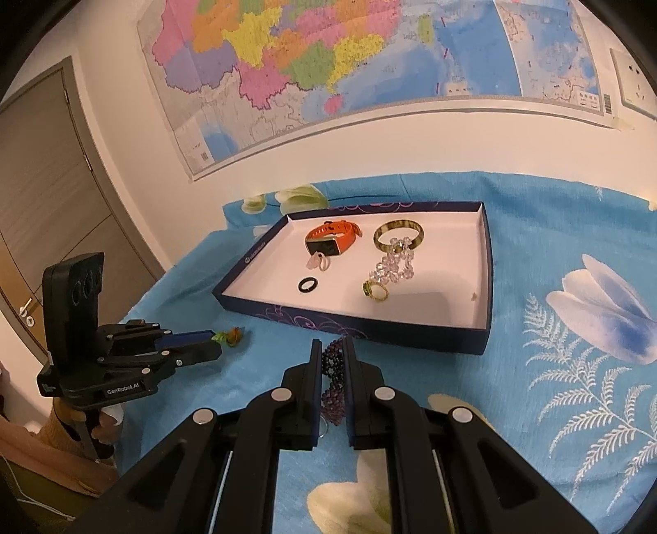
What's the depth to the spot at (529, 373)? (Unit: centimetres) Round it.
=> 13 centimetres
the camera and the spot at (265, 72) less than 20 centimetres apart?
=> no
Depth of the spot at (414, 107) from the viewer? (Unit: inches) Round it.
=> 11 inches
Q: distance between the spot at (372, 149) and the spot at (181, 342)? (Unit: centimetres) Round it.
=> 36 centimetres
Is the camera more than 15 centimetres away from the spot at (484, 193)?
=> yes
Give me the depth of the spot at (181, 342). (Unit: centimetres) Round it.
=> 19 centimetres
